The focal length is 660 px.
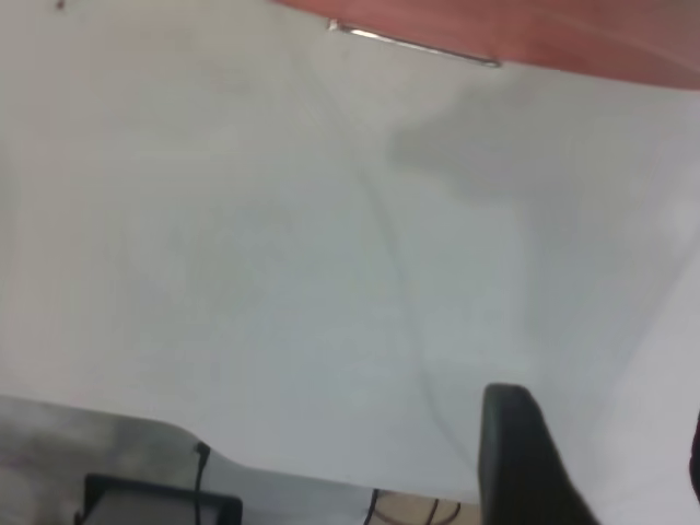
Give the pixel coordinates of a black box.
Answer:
(153, 497)

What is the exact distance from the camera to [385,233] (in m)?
0.379

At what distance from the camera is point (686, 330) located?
38.1cm

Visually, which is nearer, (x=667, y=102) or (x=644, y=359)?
(x=667, y=102)

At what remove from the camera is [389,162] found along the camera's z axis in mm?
365

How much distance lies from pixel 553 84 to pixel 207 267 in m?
0.217

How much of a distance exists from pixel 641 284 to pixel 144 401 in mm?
310

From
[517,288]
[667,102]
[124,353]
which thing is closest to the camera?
[667,102]

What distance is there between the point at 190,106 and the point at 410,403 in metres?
0.218

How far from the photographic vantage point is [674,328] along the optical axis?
1.251 feet

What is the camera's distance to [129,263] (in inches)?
15.79

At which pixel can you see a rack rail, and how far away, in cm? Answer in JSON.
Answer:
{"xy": [415, 43], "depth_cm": 34.2}

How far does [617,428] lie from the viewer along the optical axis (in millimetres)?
406

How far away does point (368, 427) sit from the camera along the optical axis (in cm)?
42.3

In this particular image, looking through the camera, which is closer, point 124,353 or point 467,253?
point 467,253

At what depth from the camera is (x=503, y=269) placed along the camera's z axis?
379 millimetres

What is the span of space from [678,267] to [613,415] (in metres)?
0.098

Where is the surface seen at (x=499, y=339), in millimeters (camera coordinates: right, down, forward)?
(92, 42, 394)

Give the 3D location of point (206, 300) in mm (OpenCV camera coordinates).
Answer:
(-84, 20, 404)
